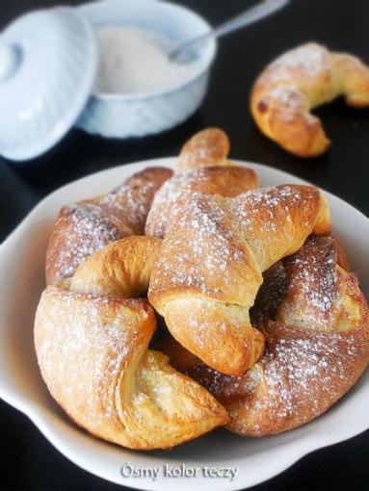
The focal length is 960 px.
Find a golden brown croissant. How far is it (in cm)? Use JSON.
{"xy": [118, 354], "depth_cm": 43.1}
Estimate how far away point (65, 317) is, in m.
0.445
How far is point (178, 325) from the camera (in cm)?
43.7
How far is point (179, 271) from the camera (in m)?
0.440
